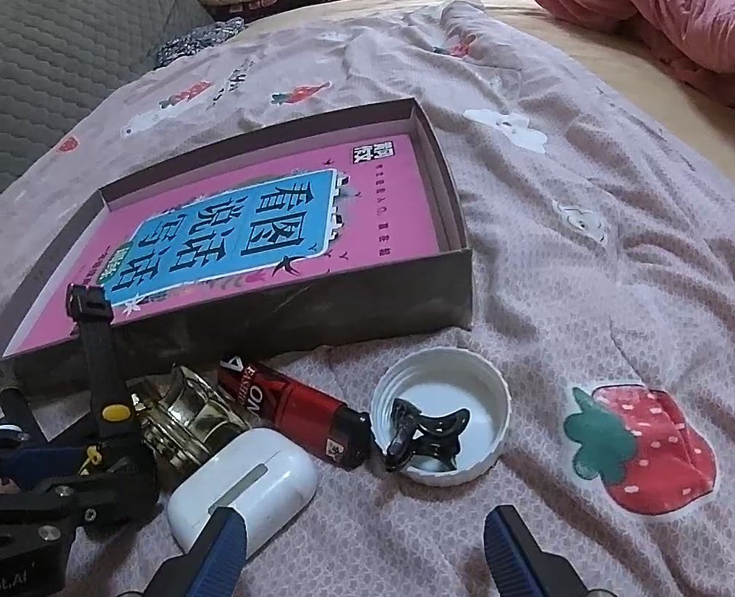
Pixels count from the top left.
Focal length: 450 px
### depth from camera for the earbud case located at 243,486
Estimated at 141 millimetres.

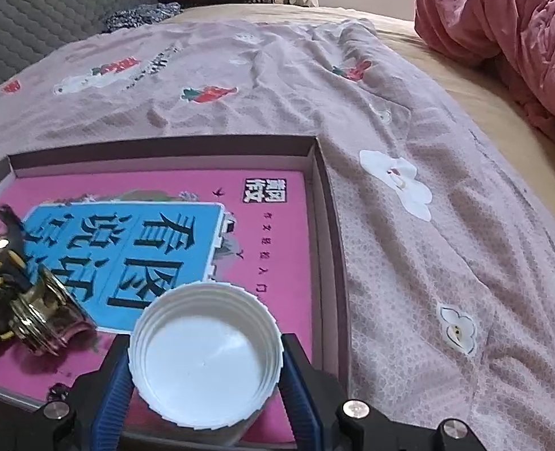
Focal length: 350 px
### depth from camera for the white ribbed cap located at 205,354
Estimated at 107 millimetres.

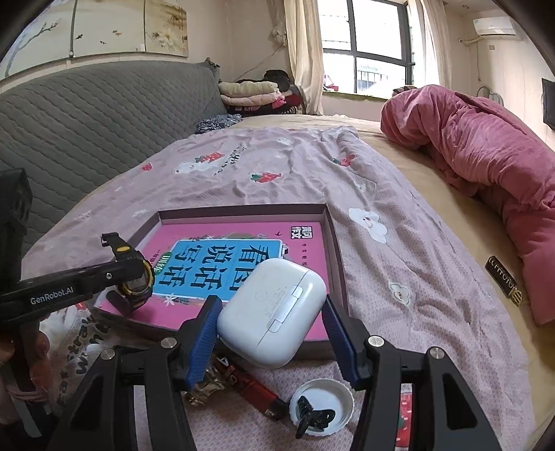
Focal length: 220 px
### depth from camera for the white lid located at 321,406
Estimated at 123 millimetres.

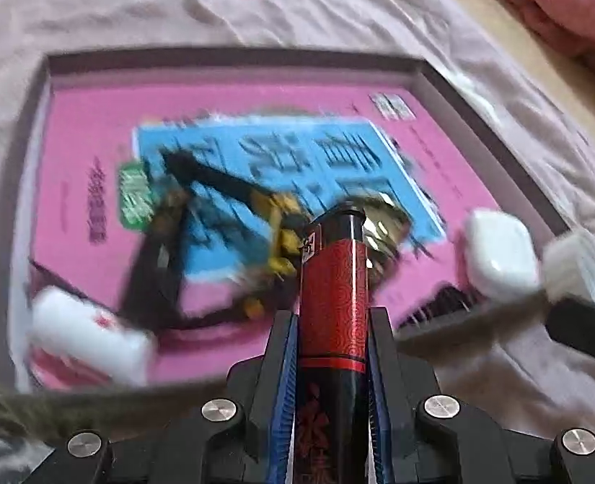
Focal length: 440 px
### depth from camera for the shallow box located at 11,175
Estimated at 183 millimetres.

